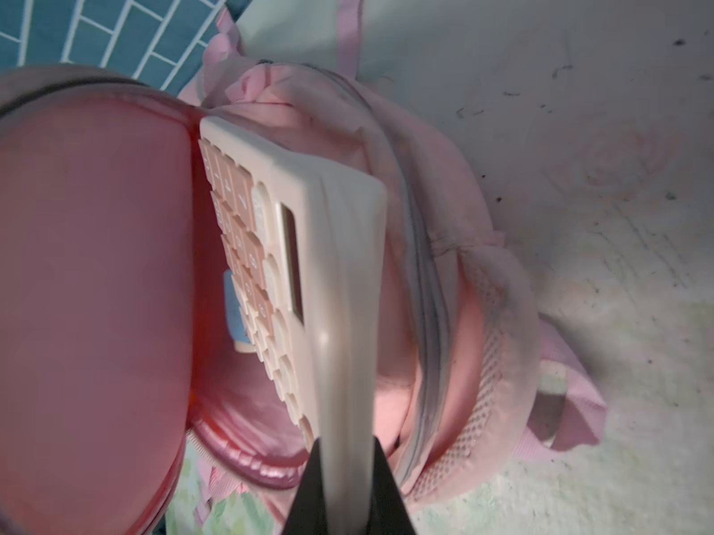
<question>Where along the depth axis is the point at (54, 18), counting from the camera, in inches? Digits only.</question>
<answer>15.1</answer>
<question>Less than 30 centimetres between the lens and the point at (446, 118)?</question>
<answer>Yep</answer>
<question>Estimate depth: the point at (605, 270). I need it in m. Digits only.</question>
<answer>0.164</answer>
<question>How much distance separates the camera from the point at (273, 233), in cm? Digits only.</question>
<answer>9.4</answer>
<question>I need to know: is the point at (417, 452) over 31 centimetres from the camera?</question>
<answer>Nope</answer>
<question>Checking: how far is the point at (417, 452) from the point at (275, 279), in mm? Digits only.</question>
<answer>104</answer>
